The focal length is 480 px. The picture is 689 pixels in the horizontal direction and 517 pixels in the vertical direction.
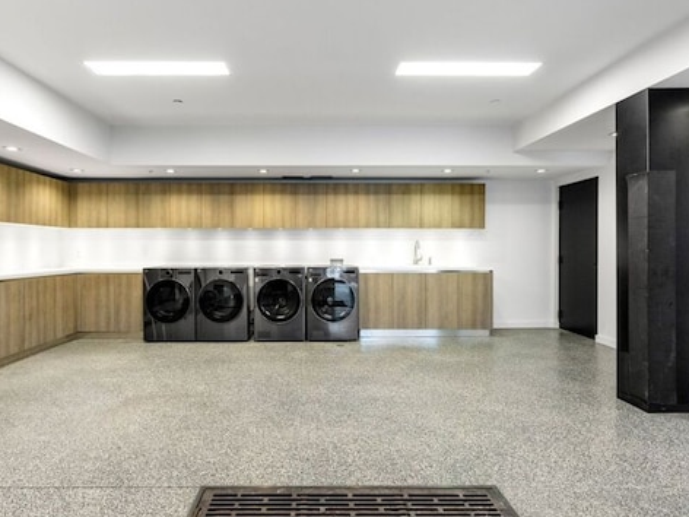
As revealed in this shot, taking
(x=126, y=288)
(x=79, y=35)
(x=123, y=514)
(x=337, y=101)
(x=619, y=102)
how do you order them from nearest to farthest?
(x=123, y=514) → (x=79, y=35) → (x=619, y=102) → (x=337, y=101) → (x=126, y=288)

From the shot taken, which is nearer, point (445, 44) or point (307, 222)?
point (445, 44)

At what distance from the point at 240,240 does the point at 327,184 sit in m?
1.58

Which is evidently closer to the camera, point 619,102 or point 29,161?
point 619,102

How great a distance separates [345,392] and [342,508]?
1847 millimetres

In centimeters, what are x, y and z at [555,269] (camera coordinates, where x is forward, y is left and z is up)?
(750, -313, -16)

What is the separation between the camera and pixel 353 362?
517cm

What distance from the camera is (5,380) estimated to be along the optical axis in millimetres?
4177

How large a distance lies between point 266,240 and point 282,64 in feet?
11.9

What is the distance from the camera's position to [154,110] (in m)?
4.91

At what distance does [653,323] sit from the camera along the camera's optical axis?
3665 millimetres

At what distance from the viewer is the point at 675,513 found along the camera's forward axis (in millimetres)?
2341

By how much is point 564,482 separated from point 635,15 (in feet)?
9.30

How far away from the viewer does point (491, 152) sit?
234 inches

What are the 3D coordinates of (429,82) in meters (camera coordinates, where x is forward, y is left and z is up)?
(4.27, -0.74, 1.56)

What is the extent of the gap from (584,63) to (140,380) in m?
4.66

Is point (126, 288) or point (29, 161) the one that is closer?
point (29, 161)

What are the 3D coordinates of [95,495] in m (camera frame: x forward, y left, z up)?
(2.25, 1.21, -1.16)

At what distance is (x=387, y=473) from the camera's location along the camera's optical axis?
2614 mm

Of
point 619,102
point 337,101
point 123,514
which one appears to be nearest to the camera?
point 123,514

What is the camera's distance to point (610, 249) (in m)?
6.35

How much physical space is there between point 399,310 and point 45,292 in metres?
4.49

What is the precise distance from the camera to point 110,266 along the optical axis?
6825 mm
